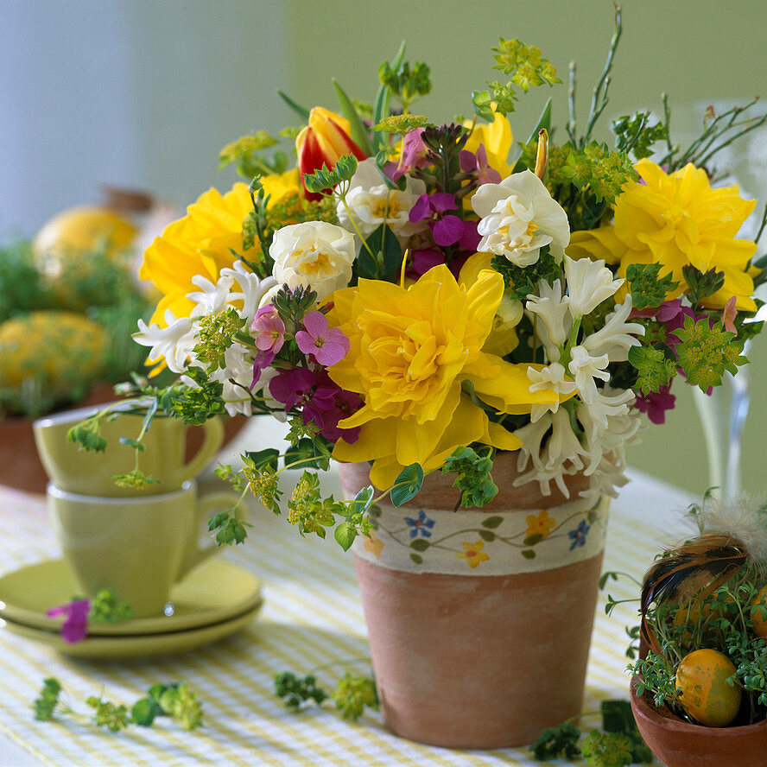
Depth check: which is nearer the camera, the green leafy sprig on table at <123, 713> or the brown feather at <691, 571>? Answer: The brown feather, by the look of it.
Could you check if the terracotta flower pot at <480, 608> is closer to the camera than 300 millimeters? Write 1 for yes and 0 for no. Answer: 0
How far does the etched glass goblet at <759, 186> lie from the point of view of this shot? Answer: About 981 millimeters.
